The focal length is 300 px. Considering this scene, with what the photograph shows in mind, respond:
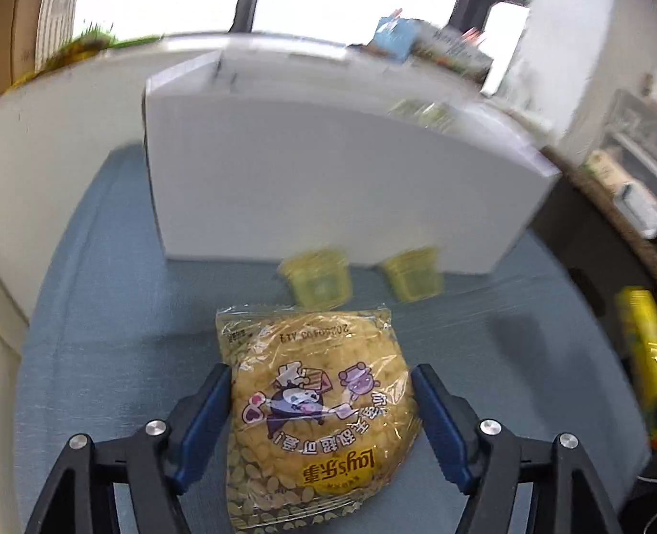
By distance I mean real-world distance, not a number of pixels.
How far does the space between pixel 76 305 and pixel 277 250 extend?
0.498 feet

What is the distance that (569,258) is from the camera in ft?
3.173

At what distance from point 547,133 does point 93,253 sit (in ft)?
2.962

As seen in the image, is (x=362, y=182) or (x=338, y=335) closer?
(x=338, y=335)

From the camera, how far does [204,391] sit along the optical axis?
89mm

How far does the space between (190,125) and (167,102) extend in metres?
0.019

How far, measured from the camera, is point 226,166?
15.2 centimetres

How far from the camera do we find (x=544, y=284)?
0.286 m

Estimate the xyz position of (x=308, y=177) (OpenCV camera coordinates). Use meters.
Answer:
(-0.011, -0.052, 0.166)

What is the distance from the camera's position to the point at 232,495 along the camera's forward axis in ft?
0.271

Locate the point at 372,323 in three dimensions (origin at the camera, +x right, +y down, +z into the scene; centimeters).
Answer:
(2.0, 2.4, 12.7)

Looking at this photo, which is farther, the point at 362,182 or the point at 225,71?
the point at 225,71

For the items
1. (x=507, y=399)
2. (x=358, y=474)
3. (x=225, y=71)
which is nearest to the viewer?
(x=358, y=474)

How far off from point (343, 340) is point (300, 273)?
0.235 ft

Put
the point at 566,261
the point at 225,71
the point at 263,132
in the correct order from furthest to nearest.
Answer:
the point at 566,261, the point at 225,71, the point at 263,132

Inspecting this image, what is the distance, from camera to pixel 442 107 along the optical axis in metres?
0.326

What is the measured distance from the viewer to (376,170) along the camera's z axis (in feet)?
0.551

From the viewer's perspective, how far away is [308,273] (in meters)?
0.180

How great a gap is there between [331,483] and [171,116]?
0.593ft

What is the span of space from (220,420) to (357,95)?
34.6 centimetres

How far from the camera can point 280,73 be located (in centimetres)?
27.7

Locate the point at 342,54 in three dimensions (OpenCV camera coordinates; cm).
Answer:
(2.5, -36.7, 41.2)
